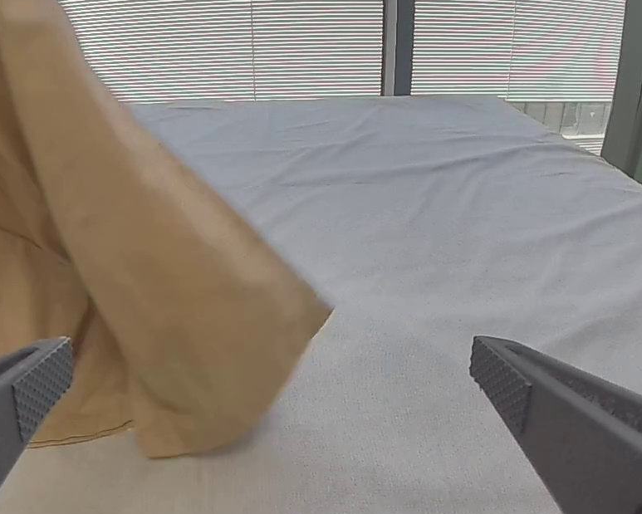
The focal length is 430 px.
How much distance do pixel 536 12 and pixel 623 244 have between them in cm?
111.9

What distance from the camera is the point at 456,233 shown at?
0.676m

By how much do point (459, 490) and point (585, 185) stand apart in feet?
2.324

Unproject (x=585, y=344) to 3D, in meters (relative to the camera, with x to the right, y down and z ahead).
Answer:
(0.296, 0.111, 0.465)

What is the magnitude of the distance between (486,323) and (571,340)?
99 millimetres

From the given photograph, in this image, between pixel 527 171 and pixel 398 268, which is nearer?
pixel 398 268

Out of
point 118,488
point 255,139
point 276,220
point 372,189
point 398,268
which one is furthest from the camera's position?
point 255,139

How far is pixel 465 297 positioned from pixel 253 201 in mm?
395

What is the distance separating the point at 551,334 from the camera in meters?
0.483

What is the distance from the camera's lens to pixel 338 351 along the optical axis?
1.555 ft

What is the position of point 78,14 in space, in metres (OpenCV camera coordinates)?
(-0.860, -0.814, 1.199)

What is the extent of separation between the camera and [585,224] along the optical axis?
688 mm

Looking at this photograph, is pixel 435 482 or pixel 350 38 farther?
pixel 350 38

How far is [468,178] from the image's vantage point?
0.846m

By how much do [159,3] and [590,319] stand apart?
1.483 meters

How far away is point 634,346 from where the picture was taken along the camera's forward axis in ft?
1.488

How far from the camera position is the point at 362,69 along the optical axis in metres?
1.484

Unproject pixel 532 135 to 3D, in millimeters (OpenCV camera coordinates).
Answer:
(569, -292, 1065)

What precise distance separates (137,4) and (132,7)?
0.80 inches

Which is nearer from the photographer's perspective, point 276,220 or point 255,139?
point 276,220

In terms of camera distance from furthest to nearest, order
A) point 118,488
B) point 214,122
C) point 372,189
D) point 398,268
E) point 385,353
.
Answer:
point 214,122
point 372,189
point 398,268
point 385,353
point 118,488

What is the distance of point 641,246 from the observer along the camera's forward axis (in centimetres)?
62.6

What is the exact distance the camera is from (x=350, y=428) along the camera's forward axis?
398mm
